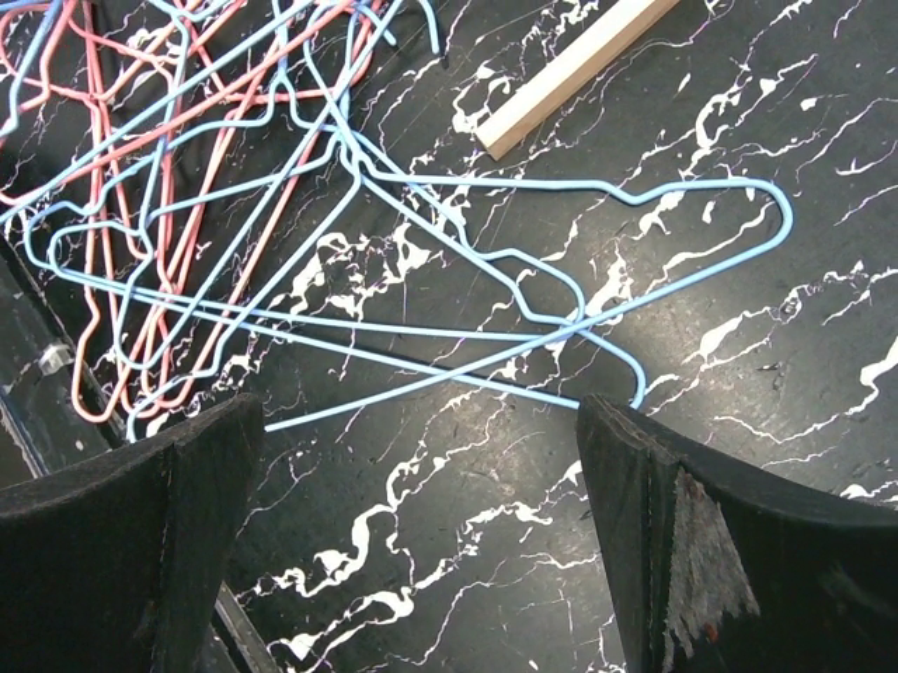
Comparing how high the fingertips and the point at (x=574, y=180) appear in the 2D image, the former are lower.
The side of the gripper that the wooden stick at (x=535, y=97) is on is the right.
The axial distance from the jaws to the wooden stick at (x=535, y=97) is 19.5 centimeters.
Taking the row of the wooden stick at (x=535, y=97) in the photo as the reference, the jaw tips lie below it.
